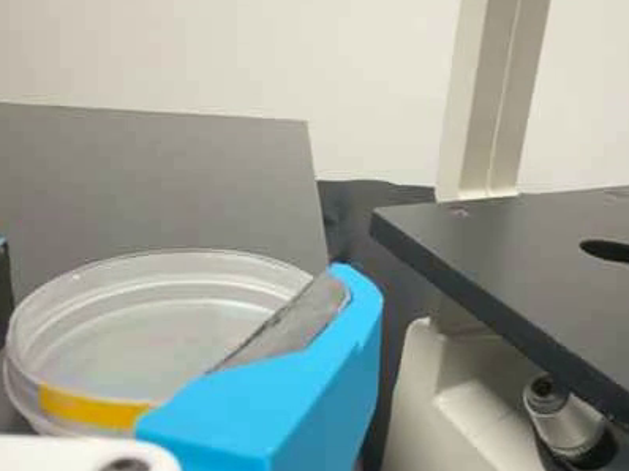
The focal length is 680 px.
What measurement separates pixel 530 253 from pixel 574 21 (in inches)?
30.64

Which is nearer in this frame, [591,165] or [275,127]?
[275,127]

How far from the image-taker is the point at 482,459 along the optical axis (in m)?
0.287

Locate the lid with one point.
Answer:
(163,316)

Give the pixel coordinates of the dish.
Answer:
[92,388]

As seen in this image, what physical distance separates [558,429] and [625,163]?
2.816ft

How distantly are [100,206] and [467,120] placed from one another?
18.6 cm

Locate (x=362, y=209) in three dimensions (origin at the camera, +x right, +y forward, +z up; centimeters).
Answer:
(6.1, 86.5, 3.3)

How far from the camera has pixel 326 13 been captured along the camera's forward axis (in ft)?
3.027

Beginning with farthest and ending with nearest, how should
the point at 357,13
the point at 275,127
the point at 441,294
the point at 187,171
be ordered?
1. the point at 357,13
2. the point at 275,127
3. the point at 187,171
4. the point at 441,294

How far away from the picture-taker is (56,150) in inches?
17.39

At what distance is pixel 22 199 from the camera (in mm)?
357

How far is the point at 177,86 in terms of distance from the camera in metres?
0.965

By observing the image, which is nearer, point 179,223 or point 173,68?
point 179,223

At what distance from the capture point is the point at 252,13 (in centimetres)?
92.5

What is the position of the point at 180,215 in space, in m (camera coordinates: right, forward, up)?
(-0.065, 0.347, 0.010)

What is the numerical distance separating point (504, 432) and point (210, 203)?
0.185m

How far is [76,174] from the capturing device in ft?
1.312

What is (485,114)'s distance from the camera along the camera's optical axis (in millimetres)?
333
